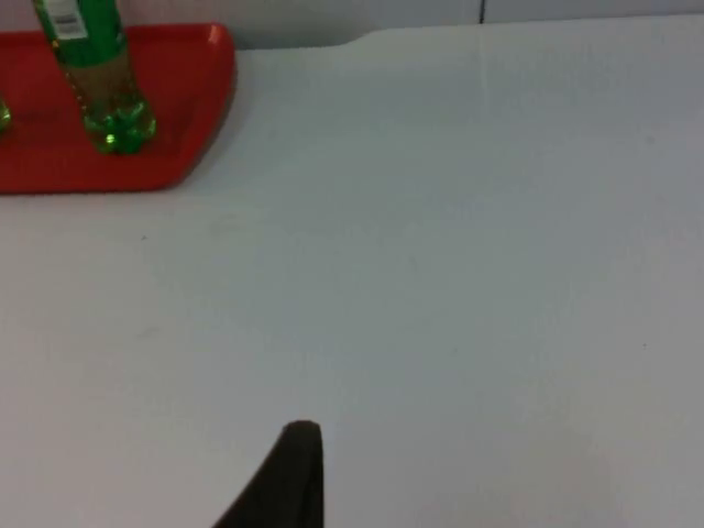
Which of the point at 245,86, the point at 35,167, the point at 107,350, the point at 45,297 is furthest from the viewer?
the point at 245,86

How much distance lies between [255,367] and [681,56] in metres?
0.515

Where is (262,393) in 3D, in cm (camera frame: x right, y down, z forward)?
(-6.0, 7.4, 45.3)

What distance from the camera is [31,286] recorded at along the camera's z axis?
0.533m

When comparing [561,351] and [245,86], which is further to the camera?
[245,86]

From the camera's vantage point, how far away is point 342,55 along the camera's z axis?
0.708m

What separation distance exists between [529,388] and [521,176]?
20.7cm

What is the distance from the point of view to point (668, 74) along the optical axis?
0.642 m

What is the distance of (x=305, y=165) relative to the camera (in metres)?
0.600

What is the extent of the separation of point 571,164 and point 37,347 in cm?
44.8

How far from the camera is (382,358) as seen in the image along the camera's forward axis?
1.519ft

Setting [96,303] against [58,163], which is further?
[58,163]

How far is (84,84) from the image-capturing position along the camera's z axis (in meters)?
0.575

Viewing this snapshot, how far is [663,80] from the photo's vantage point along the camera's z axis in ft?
2.083

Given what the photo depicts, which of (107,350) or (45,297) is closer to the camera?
(107,350)

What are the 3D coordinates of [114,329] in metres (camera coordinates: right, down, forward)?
(-0.174, 0.034, 0.499)

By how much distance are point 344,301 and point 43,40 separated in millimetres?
506

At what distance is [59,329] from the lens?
50.3 centimetres

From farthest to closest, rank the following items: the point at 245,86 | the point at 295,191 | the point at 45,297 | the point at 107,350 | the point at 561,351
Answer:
the point at 245,86
the point at 295,191
the point at 45,297
the point at 107,350
the point at 561,351

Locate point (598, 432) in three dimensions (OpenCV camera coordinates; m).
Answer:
(0.152, 0.092, 0.415)

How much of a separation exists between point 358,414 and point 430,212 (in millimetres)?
192

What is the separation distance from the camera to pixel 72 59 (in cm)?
55.7

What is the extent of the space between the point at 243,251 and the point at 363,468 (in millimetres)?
210
